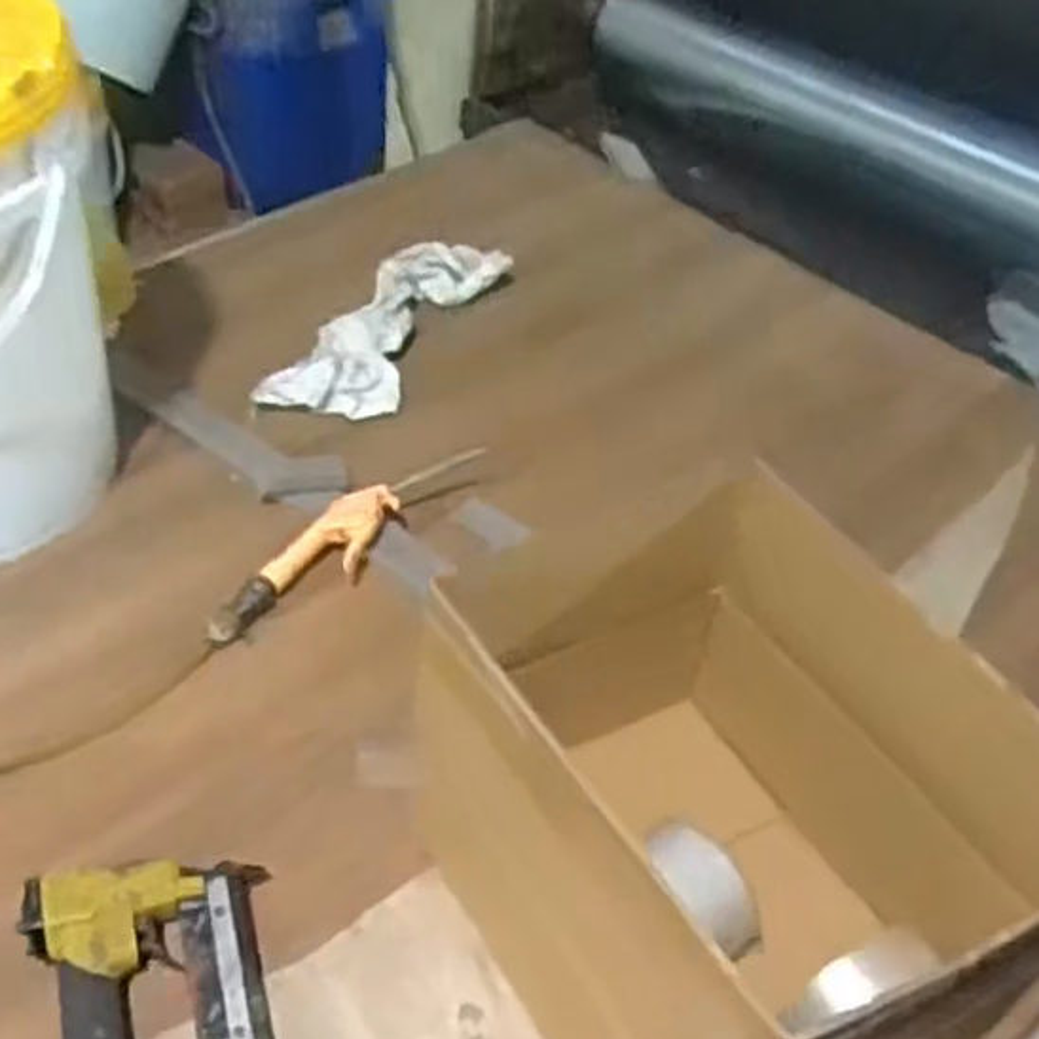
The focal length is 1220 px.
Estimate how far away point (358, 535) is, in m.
0.995
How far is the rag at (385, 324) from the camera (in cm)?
123.1
